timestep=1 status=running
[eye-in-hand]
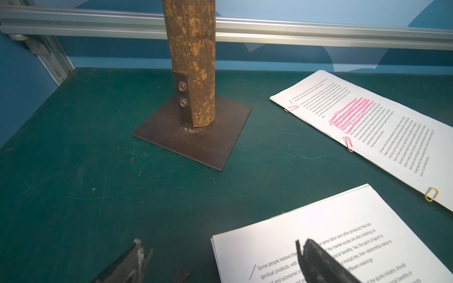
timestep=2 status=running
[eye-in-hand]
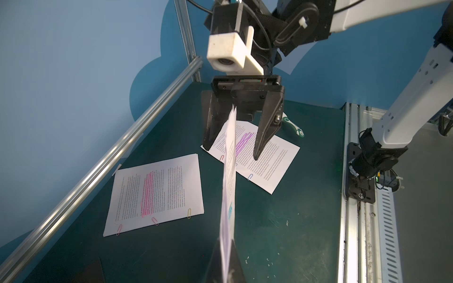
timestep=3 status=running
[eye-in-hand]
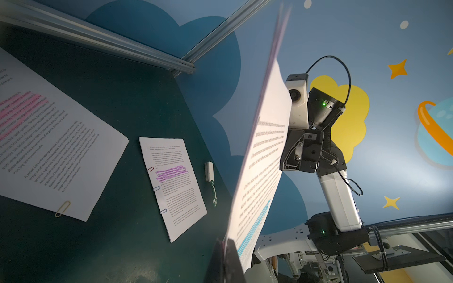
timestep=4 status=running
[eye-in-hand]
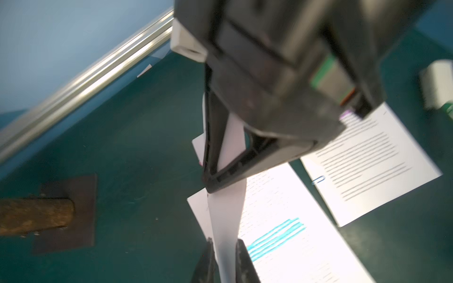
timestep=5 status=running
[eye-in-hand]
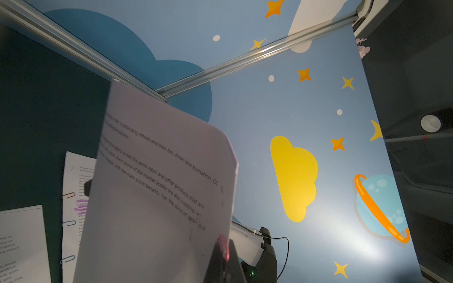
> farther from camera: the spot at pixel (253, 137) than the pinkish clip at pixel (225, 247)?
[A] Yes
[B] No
A
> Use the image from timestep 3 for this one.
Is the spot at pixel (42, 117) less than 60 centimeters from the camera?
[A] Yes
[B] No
A
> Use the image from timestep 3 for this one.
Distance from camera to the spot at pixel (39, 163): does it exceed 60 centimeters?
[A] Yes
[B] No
B
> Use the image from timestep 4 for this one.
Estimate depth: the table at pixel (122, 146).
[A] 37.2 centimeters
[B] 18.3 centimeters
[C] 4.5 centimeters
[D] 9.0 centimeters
A
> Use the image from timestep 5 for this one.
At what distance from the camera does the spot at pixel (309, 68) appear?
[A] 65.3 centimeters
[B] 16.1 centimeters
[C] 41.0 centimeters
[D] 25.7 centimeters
A
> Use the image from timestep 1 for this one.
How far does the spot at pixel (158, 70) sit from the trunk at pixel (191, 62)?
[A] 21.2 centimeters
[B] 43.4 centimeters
A
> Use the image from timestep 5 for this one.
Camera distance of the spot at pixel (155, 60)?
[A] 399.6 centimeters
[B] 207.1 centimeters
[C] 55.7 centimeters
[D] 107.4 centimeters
C
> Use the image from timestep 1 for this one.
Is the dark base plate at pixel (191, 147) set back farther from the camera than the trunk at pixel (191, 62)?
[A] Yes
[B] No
A
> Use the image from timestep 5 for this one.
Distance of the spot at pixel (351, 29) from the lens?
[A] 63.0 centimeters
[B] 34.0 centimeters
A
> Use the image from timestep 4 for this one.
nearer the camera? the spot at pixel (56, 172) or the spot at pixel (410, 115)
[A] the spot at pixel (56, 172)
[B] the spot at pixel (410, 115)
B
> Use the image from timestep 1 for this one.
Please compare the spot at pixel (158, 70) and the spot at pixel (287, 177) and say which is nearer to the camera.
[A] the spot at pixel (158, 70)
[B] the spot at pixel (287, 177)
B
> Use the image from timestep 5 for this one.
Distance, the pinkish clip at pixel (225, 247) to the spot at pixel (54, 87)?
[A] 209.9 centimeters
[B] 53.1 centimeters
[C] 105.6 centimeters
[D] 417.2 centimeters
B
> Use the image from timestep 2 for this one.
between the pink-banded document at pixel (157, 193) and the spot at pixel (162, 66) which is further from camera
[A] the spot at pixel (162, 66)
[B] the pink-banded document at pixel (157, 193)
A
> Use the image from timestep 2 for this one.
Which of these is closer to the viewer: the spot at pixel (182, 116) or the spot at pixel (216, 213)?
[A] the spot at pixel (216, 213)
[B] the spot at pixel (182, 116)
A
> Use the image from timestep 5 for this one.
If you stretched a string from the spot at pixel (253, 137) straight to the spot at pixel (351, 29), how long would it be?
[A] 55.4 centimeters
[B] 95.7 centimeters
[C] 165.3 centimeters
A
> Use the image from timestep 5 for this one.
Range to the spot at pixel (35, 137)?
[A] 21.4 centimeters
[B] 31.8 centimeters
B
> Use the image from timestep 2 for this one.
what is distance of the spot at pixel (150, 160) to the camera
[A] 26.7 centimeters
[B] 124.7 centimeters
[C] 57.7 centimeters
C
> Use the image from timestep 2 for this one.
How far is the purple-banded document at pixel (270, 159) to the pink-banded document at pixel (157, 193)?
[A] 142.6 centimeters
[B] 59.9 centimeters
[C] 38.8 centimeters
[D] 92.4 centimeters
C
